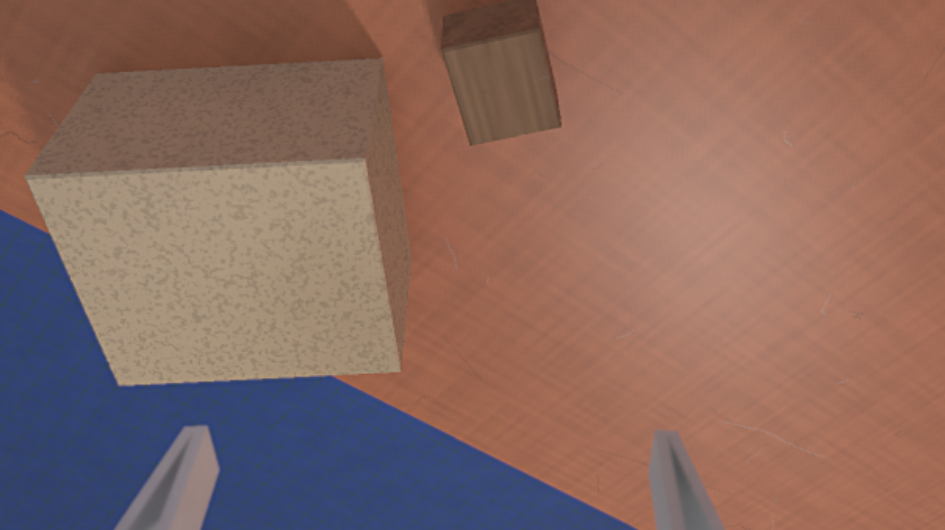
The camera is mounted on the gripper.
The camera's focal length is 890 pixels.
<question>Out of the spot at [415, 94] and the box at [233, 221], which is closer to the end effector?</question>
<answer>The box at [233, 221]</answer>
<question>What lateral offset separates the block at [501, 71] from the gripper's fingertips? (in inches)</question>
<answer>0.3 inches right</answer>
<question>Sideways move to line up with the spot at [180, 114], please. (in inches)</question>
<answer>3.3 inches left</answer>
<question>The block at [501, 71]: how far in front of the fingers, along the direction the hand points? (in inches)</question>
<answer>Approx. 5.9 inches</answer>
